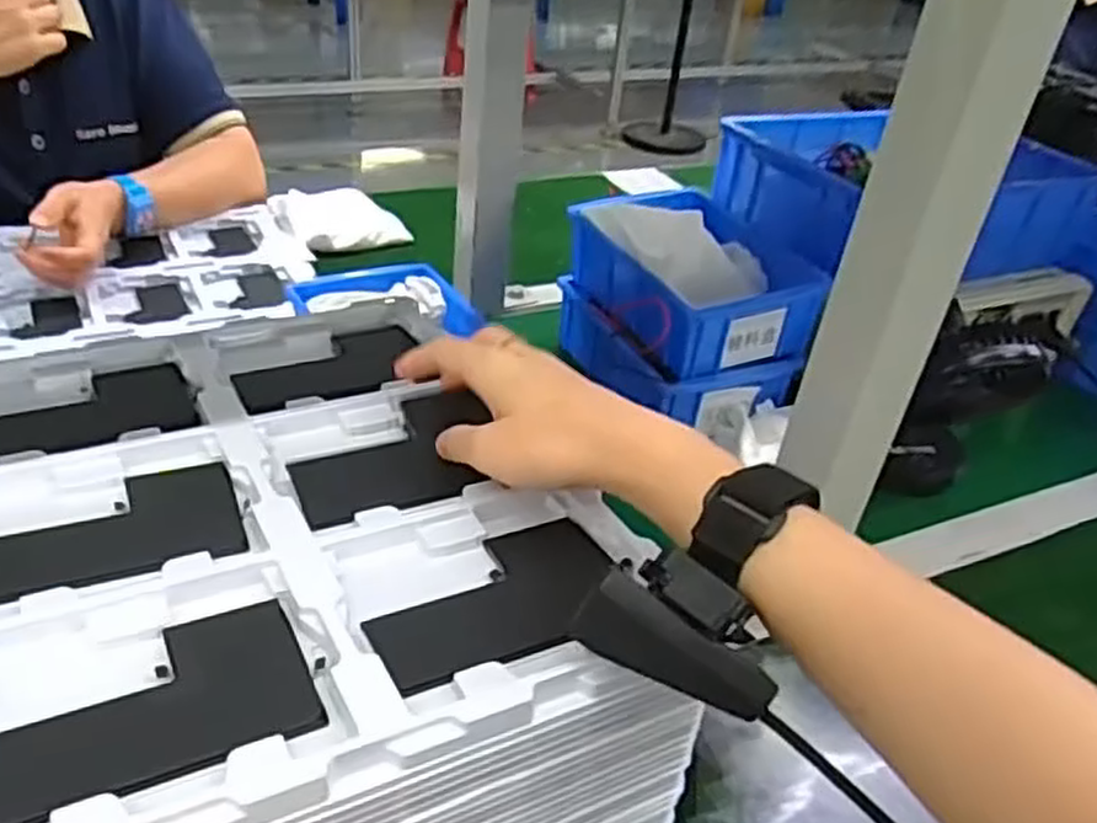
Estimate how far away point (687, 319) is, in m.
0.69
